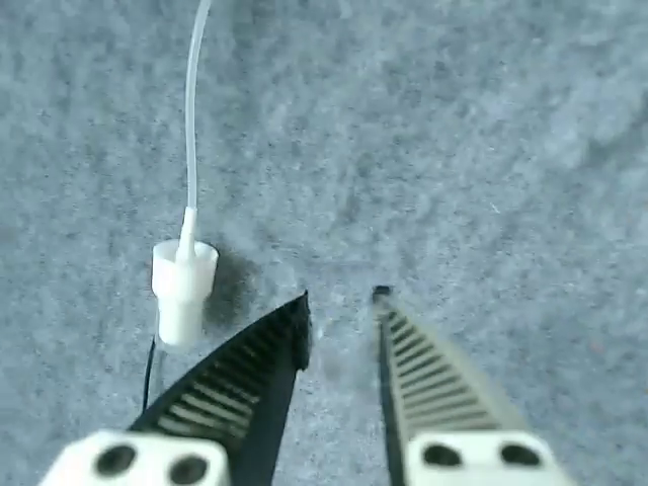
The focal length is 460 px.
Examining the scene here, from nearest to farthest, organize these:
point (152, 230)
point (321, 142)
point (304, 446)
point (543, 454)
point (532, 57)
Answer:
point (543, 454) → point (532, 57) → point (321, 142) → point (152, 230) → point (304, 446)

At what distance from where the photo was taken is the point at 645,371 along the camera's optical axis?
0.17 metres

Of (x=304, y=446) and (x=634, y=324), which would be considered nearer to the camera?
(x=634, y=324)

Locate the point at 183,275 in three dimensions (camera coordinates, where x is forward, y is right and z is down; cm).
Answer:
(17.1, -5.3, 1.2)

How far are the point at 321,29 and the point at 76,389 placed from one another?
207mm

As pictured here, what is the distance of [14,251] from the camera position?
0.20 m

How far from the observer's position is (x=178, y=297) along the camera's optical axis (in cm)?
17.5

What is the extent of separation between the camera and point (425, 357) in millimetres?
102

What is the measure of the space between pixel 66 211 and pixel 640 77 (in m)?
0.21

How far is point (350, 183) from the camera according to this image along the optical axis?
162mm

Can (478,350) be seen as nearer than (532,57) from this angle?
No

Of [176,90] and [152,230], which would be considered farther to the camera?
[152,230]

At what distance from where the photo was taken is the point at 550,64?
0.14 meters

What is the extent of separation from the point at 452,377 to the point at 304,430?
0.445 ft

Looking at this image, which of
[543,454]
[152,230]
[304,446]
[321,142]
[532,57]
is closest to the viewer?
[543,454]

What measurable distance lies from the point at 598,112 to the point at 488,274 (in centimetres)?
6.2

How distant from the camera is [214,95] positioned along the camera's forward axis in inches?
6.24

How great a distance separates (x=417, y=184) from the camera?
157 mm

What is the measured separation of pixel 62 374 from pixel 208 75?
17.0cm

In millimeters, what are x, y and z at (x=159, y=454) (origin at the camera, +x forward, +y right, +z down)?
(74, -27, 34)

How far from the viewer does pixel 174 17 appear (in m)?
0.15

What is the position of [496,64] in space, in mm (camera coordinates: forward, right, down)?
(139, 52, -54)
